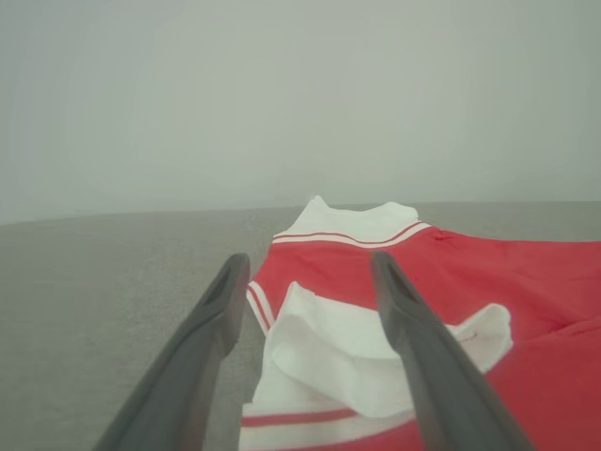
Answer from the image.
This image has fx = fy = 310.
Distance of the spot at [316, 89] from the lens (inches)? about 18.1 inches
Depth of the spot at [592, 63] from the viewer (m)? about 0.484 meters
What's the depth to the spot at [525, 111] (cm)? about 51.6 centimeters
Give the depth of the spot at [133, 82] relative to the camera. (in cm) about 42.5 centimeters
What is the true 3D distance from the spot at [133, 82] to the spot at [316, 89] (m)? about 0.253 meters
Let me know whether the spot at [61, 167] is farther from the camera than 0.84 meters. no
